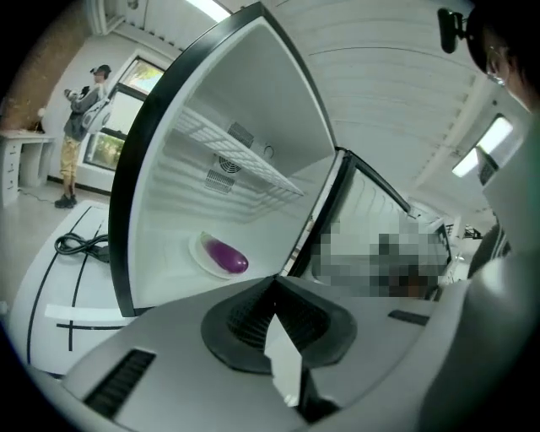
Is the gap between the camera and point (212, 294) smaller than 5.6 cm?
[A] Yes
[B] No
[B] No
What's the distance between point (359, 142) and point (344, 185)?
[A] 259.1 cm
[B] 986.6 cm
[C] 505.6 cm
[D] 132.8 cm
[A] 259.1 cm
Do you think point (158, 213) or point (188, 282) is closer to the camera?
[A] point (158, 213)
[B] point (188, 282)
[B] point (188, 282)
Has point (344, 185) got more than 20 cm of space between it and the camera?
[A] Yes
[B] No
[A] Yes
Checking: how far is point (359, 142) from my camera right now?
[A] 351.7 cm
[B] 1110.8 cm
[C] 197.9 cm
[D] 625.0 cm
[C] 197.9 cm
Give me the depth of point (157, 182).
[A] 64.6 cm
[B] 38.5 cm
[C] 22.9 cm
[C] 22.9 cm
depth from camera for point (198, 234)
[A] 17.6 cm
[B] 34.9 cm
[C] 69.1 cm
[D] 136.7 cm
[B] 34.9 cm
